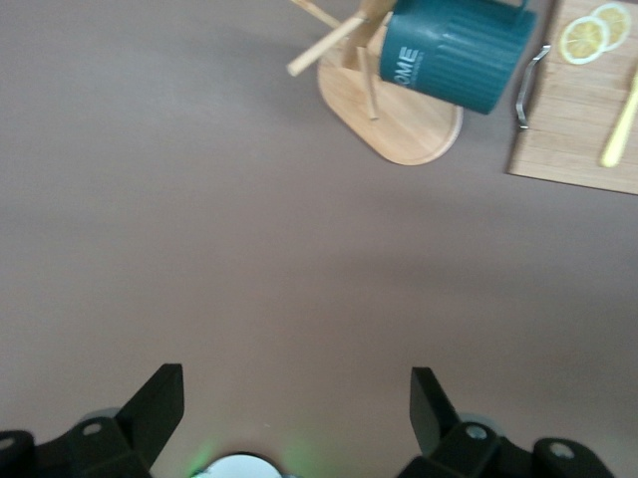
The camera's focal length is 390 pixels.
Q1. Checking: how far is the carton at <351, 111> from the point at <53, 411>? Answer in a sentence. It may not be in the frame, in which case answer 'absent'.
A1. absent

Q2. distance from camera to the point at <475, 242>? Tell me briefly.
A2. Approximately 599 millimeters.

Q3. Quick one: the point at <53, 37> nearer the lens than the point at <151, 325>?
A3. yes

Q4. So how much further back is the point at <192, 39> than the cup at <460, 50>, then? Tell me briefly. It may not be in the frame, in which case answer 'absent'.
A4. 232 millimeters behind.

